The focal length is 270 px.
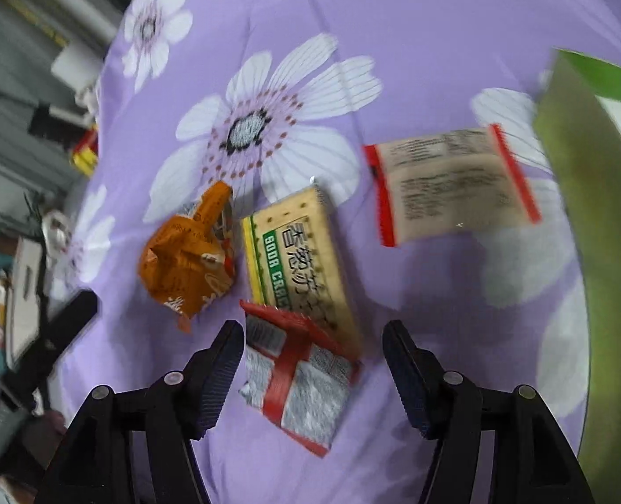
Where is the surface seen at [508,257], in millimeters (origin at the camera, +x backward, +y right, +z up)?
(-117, 105, -2)

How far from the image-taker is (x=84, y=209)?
306 mm

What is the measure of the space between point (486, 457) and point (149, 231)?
1.011 feet

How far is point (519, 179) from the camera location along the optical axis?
12.3 centimetres

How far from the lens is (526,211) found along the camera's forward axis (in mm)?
118

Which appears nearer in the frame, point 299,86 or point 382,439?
point 382,439

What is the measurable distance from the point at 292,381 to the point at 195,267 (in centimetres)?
8.2

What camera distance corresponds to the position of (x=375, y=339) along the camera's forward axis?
0.13 m

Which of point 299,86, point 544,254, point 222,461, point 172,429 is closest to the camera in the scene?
point 172,429

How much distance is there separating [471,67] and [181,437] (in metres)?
0.28

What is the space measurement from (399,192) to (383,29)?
20.1cm

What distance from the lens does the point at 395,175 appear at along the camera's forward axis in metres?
0.15

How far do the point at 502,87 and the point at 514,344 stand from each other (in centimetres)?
18.4

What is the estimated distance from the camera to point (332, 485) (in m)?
0.11

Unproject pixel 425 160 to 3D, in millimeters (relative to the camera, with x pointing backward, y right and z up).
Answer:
(-146, 69, 55)

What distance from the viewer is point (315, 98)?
0.20 m

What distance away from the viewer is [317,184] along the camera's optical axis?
0.570 feet

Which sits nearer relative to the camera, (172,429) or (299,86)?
(172,429)

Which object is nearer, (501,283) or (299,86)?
(501,283)

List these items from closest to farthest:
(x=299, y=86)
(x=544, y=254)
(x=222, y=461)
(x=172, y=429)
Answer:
(x=172, y=429) → (x=544, y=254) → (x=222, y=461) → (x=299, y=86)

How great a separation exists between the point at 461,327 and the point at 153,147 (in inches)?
13.78

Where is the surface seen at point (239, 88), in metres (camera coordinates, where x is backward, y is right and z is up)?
(-0.243, -0.075, 0.172)

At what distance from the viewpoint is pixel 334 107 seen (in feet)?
0.62
